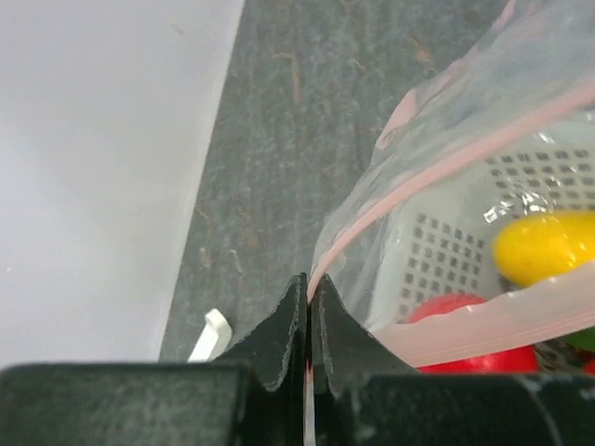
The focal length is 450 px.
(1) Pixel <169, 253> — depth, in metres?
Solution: 0.629 m
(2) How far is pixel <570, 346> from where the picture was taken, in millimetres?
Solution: 253 mm
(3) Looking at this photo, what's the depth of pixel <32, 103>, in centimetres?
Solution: 51.0 cm
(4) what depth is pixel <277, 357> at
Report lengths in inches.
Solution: 3.2 in
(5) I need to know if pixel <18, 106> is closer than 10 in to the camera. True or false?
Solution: false
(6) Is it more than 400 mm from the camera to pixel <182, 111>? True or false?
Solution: true
